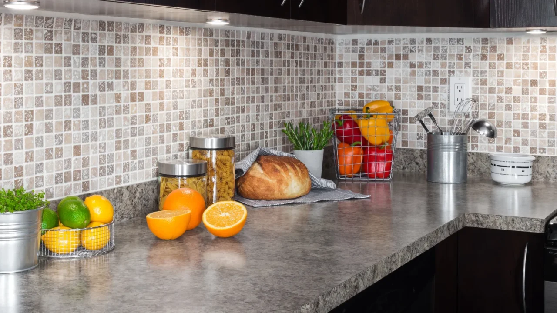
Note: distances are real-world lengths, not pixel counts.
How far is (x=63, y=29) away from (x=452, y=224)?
3.59ft

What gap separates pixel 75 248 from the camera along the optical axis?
135cm

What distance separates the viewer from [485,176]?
8.14 ft

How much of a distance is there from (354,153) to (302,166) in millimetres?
438

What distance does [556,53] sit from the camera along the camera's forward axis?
232 centimetres

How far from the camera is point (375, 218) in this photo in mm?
1773

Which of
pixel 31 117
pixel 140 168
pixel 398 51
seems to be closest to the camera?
pixel 31 117

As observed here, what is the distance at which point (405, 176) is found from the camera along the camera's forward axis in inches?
99.4

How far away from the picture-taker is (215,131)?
2.05m

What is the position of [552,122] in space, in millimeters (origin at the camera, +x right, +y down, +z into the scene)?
(989, -122, 2359)

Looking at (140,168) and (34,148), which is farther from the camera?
(140,168)

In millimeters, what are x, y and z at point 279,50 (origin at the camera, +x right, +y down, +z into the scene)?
(4, -378, 2334)

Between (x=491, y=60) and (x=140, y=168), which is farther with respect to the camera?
(x=491, y=60)

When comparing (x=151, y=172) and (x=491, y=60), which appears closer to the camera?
(x=151, y=172)

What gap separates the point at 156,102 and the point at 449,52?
125 cm

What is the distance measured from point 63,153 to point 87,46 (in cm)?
26

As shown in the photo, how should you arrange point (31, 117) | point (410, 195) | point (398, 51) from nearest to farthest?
point (31, 117) → point (410, 195) → point (398, 51)

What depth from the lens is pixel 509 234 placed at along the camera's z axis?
71.5 inches

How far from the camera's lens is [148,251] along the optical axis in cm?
141

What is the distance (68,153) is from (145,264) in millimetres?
397

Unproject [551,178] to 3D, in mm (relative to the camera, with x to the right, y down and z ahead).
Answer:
(990, 80, 2369)

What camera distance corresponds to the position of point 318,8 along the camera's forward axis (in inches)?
73.5

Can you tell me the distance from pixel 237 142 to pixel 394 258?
34.7 inches
